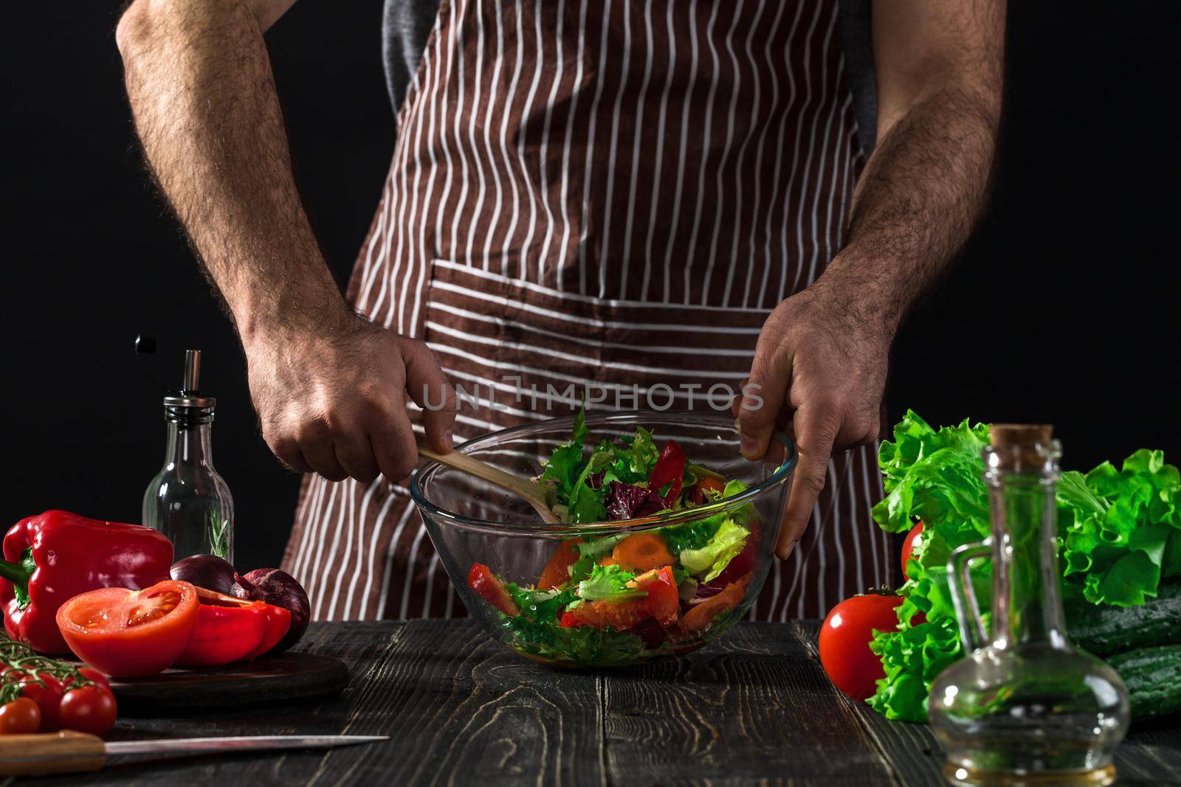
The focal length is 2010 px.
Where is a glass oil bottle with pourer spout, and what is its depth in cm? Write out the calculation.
Location: (190, 477)
Edge pixels: (186, 352), (195, 552)
Size in the image = sqrt((195 - 186)**2 + (552 - 352)**2) = 200 px
Real size ~ 14.3 cm
Depth = focal length * real size / size in the image = 2010 * 14.3 / 200 = 143.7 cm
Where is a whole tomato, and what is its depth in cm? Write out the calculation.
Location: (855, 642)
Edge pixels: (844, 692), (869, 594)
Size in the image = sqrt((869 - 844)**2 + (692 - 594)**2) = 101 px
Real size ~ 6.0 cm
Depth = focal length * real size / size in the image = 2010 * 6.0 / 101 = 119.4 cm
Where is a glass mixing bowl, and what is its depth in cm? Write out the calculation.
Location: (534, 545)
Edge pixels: (438, 552), (779, 524)
Size in the image = sqrt((779 - 438)**2 + (552 - 524)**2) = 342 px
Real size ~ 21.5 cm
Depth = focal length * real size / size in the image = 2010 * 21.5 / 342 = 126.4 cm
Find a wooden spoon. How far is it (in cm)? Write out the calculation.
Location: (499, 479)
Edge pixels: (419, 444), (560, 519)
Size in the image = sqrt((560 - 419)**2 + (519 - 444)**2) = 160 px
Real size ~ 10.7 cm
Depth = focal length * real size / size in the image = 2010 * 10.7 / 160 = 134.4 cm
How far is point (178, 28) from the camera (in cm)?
155.8
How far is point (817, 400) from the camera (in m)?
1.31
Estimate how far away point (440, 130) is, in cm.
168.4
